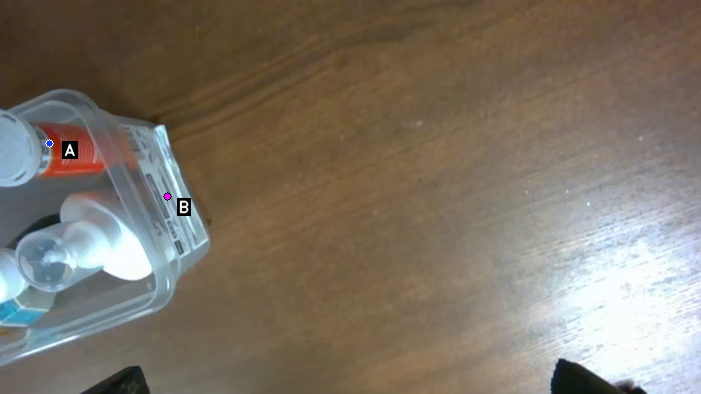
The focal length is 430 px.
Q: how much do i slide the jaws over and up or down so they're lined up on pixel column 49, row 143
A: 13.8 centimetres to the left, then 2.6 centimetres up.
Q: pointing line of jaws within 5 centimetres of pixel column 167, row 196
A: No.
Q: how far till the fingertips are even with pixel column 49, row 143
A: 13.1 centimetres.
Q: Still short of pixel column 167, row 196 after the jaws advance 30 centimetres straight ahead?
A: No.
